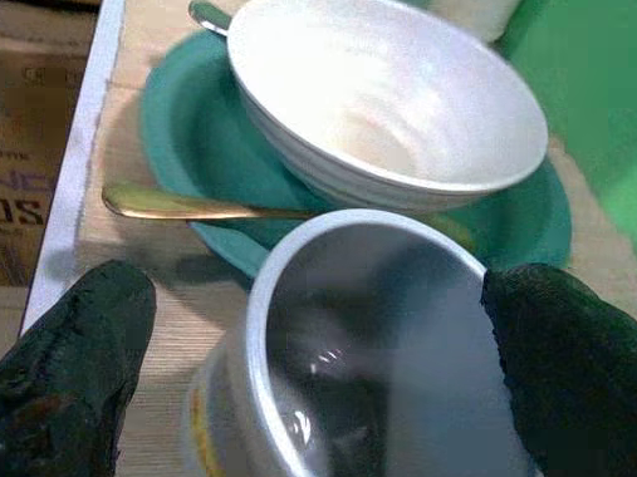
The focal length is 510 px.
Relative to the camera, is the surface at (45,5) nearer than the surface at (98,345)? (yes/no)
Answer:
no
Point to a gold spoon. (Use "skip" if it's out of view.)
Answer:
(180,209)
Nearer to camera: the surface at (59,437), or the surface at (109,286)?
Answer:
the surface at (59,437)
